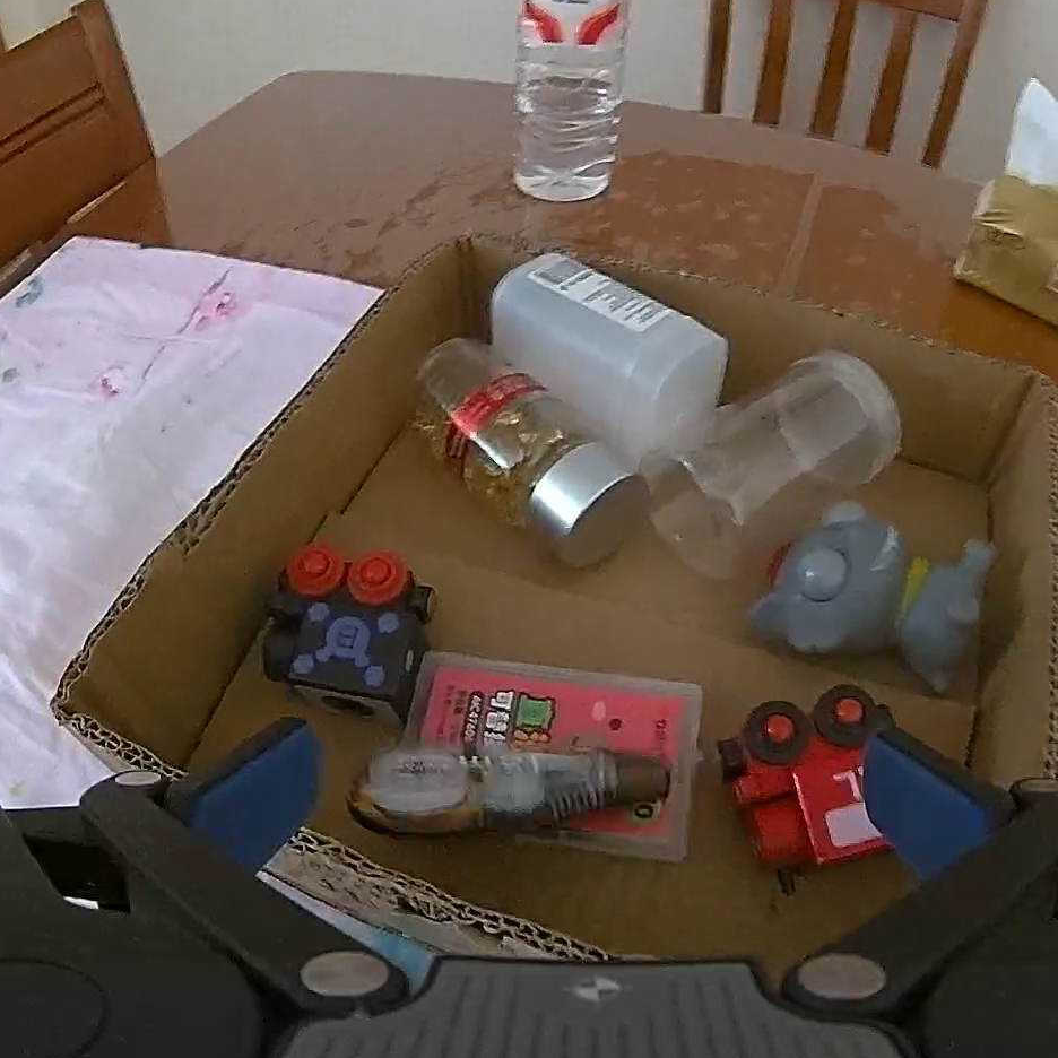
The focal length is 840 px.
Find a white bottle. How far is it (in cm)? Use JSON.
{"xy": [608, 355], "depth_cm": 28.3}
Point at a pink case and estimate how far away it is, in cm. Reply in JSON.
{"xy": [557, 705], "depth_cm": 24.9}
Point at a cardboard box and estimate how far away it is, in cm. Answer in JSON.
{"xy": [1026, 553], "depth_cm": 25.5}
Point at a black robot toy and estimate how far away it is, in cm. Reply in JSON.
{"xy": [348, 638], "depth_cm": 24.2}
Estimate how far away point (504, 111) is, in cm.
56.8
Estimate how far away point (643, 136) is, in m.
0.54
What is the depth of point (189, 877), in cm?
6.7
